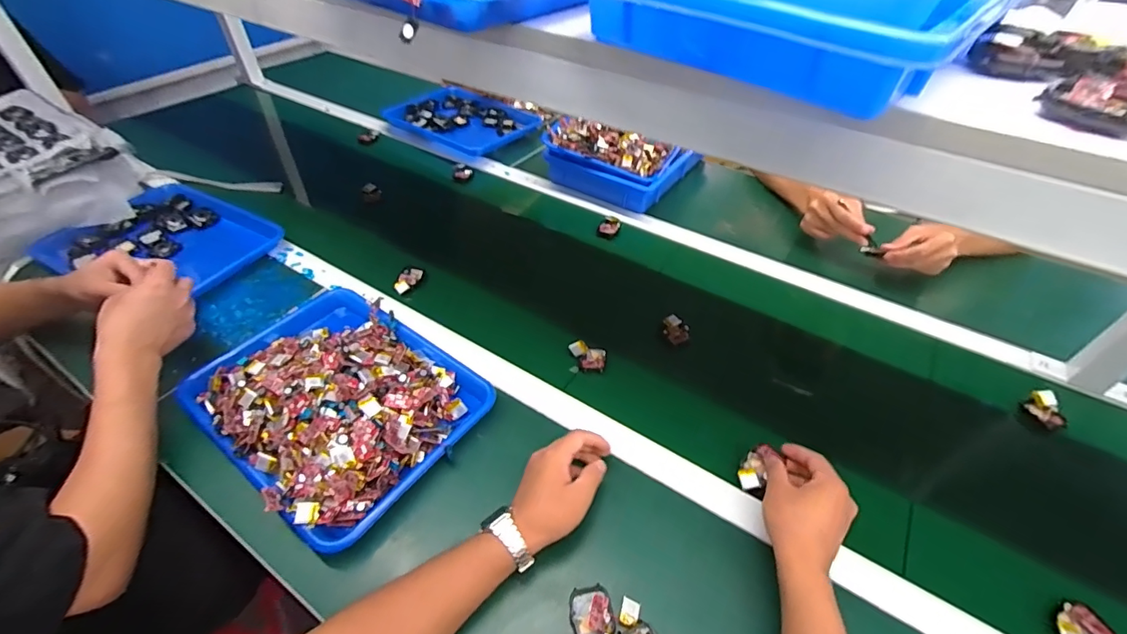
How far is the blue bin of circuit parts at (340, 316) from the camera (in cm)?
59.3
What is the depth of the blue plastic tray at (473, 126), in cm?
117.0
